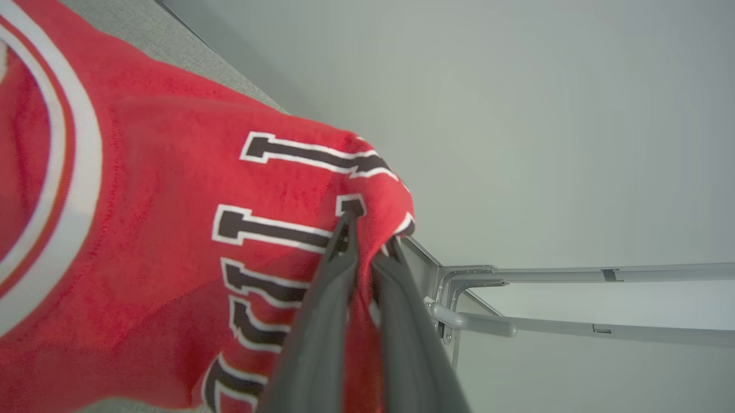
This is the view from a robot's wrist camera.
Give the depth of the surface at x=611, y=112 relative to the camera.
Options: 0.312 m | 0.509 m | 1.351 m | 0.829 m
0.312 m
